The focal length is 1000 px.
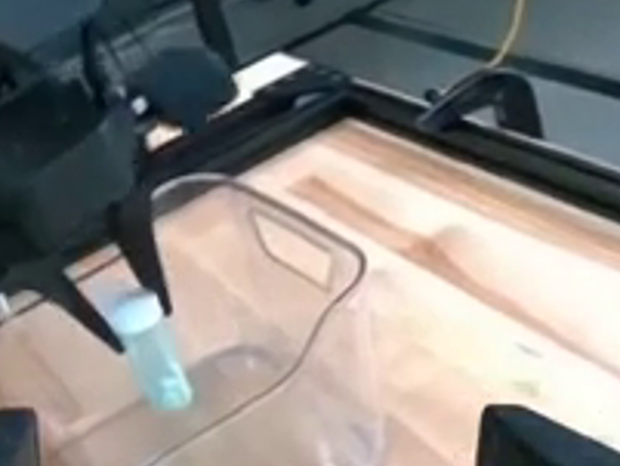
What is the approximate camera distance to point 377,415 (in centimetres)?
46.2

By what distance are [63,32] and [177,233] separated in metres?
0.207

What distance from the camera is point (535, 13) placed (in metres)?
3.225

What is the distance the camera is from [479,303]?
1.845 ft

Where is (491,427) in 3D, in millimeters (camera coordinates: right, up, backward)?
(18, -20, -106)

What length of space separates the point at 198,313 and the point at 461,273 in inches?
5.98

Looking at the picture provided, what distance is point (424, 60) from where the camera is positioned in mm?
3138

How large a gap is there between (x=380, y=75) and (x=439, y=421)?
2.703 m

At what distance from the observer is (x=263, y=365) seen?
0.561 metres

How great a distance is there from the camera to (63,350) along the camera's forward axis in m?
0.618

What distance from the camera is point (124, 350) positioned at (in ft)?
1.548

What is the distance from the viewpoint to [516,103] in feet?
2.388

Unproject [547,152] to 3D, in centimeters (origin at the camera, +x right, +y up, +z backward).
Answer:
(14.6, 5.0, -65.8)

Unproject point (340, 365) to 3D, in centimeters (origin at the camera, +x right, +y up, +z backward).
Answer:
(1.1, -5.6, -42.4)

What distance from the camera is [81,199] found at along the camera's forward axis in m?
0.385
